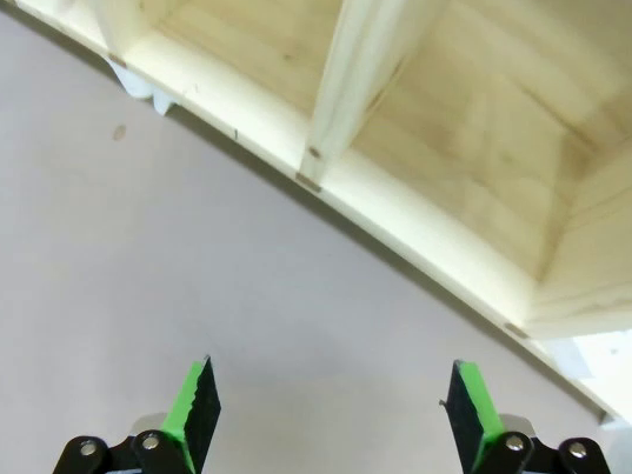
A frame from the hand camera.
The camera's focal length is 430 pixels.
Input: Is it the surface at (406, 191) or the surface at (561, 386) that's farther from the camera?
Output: The surface at (561, 386).
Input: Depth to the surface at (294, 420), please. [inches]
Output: 12.4 inches.
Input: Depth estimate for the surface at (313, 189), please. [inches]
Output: 11.8 inches.
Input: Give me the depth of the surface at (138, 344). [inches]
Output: 12.3 inches.
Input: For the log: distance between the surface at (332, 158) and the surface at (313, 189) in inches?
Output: 1.7 inches.
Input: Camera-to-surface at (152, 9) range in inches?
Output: 11.4 inches.
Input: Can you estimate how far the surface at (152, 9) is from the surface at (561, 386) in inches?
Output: 19.6 inches.
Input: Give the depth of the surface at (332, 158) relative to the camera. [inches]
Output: 10.3 inches.
